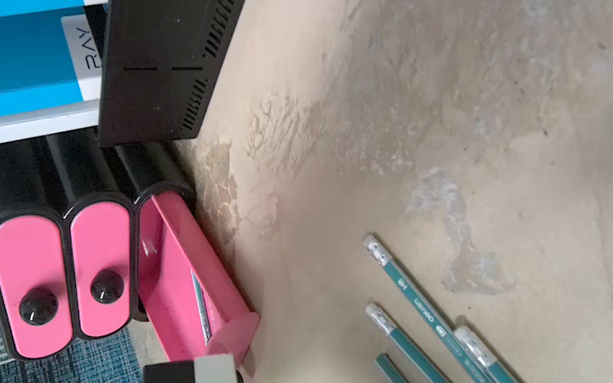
Q: Is it the case that point [434, 303] is closer to the camera than point [155, 11]? (yes/no)
A: yes
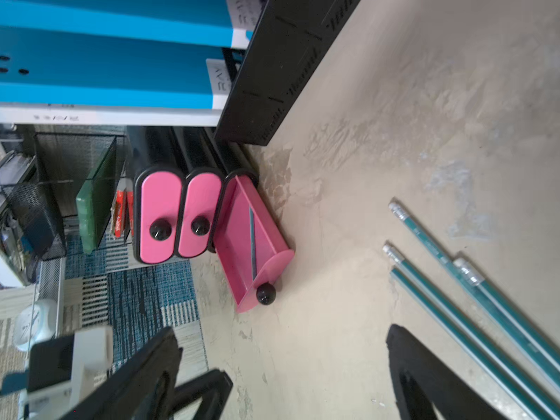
Q: Is it the case that point [270, 117] is closer to the camera than point [43, 149]? (yes/no)
A: yes
